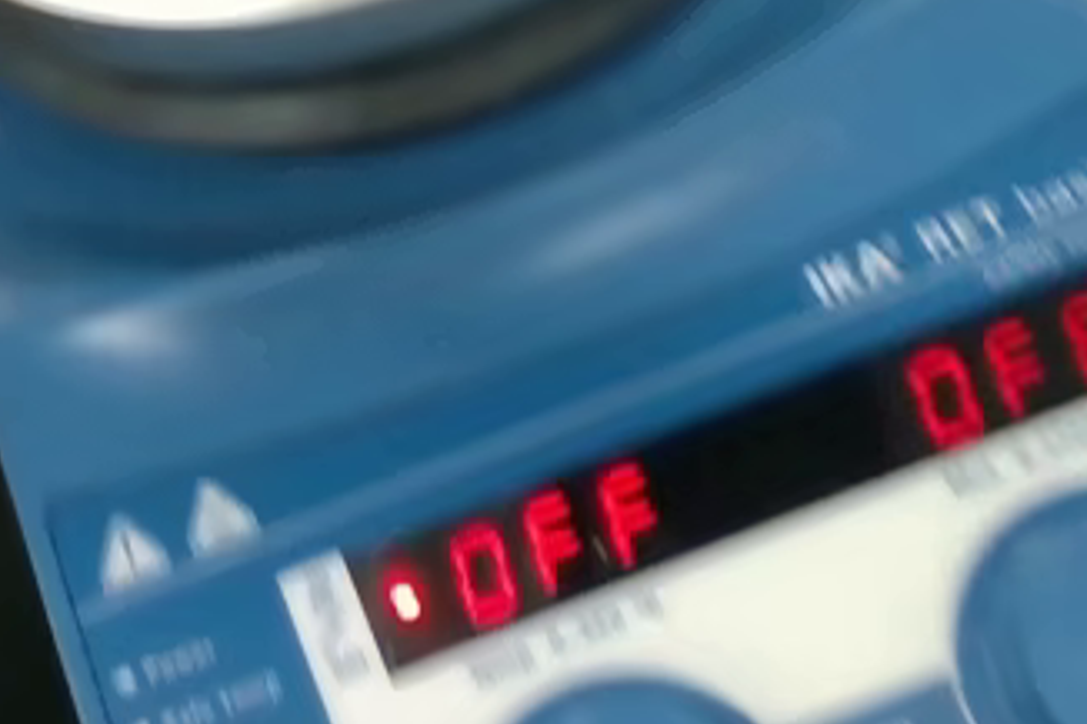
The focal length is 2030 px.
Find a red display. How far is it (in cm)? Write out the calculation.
Location: (478, 572)
Edge pixels: (734, 413), (774, 516)
Size in pixels = √((774 - 734)² + (516 - 413)²) = 110 px
True size ≈ 1.4 cm
Depth = focal length × true size / size in pixels = 2030 × 1.4 / 110 = 25.8 cm
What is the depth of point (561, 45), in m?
0.282
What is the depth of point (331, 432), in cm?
27.8
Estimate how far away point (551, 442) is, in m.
0.272
